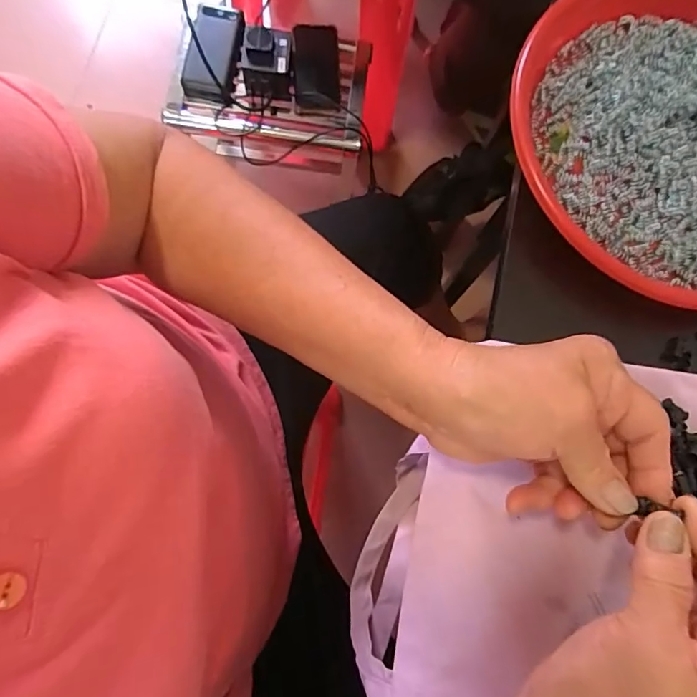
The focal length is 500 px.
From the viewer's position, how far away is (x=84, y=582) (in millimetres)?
193

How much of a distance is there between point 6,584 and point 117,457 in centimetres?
5.5

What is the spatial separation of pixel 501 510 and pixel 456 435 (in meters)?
0.079

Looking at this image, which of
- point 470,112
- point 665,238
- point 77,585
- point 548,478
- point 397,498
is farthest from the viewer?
point 470,112

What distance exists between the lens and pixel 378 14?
96.7cm

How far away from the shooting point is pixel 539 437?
21.0 cm

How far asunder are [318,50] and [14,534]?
900 mm

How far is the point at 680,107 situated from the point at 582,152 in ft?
0.253

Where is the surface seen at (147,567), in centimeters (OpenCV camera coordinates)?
(-8.7, 9.6, 21.5)

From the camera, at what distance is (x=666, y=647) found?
0.572 feet

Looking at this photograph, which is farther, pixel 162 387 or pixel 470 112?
pixel 470 112

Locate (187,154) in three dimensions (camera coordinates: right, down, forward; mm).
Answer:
(-91, -110, 299)

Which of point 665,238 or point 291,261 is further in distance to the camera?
point 665,238

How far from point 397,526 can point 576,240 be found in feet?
0.814

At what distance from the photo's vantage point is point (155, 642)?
21.3 cm

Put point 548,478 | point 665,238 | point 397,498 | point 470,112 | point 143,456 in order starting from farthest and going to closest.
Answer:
1. point 470,112
2. point 397,498
3. point 665,238
4. point 548,478
5. point 143,456

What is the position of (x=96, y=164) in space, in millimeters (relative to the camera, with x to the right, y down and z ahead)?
(-120, -86, 250)

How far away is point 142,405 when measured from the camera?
0.713 ft

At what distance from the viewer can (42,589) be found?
0.599 feet

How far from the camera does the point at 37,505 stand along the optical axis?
184 millimetres

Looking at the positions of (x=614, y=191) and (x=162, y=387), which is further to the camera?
(x=614, y=191)

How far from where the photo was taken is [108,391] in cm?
20.7

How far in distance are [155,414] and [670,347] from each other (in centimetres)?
30.6
